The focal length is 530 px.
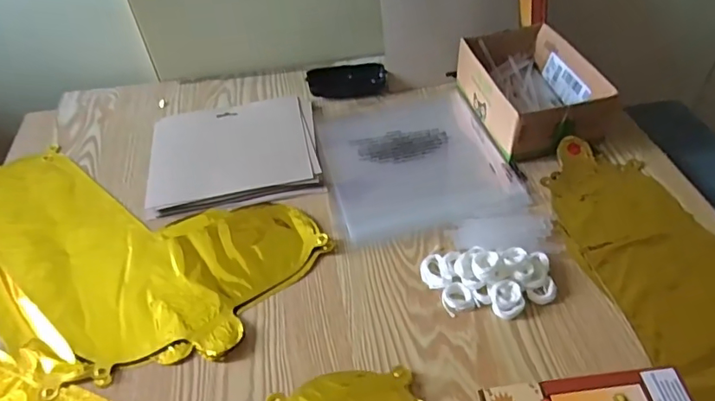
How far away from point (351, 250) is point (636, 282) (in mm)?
279

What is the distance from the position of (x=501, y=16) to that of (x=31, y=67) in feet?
2.96

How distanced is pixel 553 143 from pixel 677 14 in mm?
505

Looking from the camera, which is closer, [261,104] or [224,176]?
[224,176]

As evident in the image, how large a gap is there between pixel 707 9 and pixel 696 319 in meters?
0.66

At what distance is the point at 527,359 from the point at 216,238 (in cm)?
33.6

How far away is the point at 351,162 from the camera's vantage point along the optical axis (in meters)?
0.66

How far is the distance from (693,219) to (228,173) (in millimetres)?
521

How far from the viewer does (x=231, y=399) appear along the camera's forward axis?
44.4 cm

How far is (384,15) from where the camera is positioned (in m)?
0.73

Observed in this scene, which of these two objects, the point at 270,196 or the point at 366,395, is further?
the point at 270,196

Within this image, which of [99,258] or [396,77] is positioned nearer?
[99,258]

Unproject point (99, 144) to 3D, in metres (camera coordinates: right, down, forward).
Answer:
(-0.351, -0.076, 0.715)

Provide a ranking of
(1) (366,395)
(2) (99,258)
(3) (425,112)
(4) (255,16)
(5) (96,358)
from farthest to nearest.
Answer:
(4) (255,16) > (3) (425,112) > (2) (99,258) > (5) (96,358) > (1) (366,395)

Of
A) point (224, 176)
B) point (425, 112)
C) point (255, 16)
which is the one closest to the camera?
point (224, 176)

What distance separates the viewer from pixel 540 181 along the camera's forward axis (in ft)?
1.98

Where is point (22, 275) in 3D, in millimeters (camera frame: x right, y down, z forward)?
(-346, 78, 545)

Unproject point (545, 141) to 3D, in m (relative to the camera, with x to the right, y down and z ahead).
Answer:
(0.219, -0.069, 0.612)

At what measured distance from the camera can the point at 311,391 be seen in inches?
17.06

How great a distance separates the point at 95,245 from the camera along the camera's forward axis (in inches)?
22.72

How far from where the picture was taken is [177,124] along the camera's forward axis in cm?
71.1

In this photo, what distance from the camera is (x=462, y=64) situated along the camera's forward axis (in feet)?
2.37

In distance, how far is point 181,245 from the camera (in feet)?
1.87
